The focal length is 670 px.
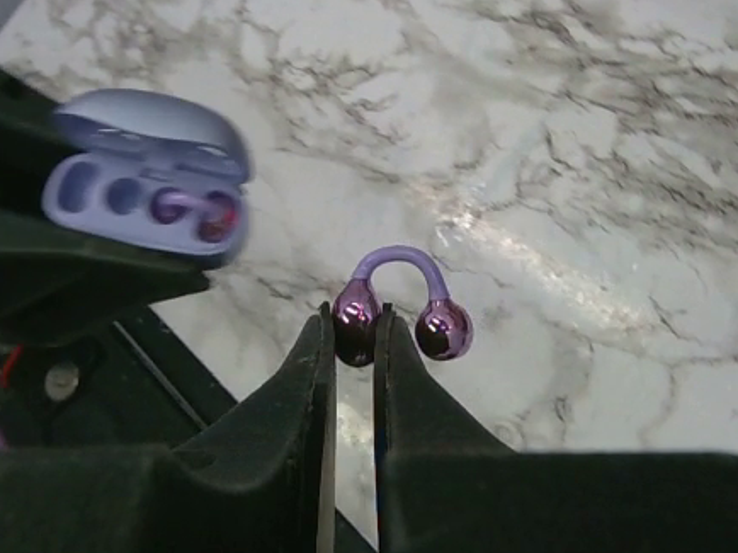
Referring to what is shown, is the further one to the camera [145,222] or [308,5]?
[308,5]

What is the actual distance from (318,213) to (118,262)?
0.777 ft

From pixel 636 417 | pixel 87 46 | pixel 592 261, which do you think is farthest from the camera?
pixel 87 46

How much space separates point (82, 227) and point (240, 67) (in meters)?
0.323

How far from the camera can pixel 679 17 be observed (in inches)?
14.61

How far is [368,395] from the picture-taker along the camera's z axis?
0.098m

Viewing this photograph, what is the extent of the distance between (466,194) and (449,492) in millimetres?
374

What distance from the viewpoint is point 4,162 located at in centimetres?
23.8

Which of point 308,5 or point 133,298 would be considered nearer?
point 133,298

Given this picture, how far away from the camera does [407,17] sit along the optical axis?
0.448m

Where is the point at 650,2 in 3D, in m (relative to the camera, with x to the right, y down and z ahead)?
(0.167, -0.162, 0.381)

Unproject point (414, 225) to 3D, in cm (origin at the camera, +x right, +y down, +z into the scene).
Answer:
(2.8, -3.1, 40.8)

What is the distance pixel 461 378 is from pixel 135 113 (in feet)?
0.781

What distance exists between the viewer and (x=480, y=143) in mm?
403

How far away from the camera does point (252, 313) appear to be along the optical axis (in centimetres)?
44.0

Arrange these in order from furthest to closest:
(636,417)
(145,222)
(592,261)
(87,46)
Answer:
(87,46), (592,261), (636,417), (145,222)

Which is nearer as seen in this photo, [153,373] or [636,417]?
[636,417]

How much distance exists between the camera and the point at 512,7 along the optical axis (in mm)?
417

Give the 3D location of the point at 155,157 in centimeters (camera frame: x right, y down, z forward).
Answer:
(-6.7, -3.7, 20.9)

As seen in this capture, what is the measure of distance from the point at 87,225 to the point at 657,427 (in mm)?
273

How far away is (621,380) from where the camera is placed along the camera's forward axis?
13.33 inches

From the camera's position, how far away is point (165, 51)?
0.537 meters

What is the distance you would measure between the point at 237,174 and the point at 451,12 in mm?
283
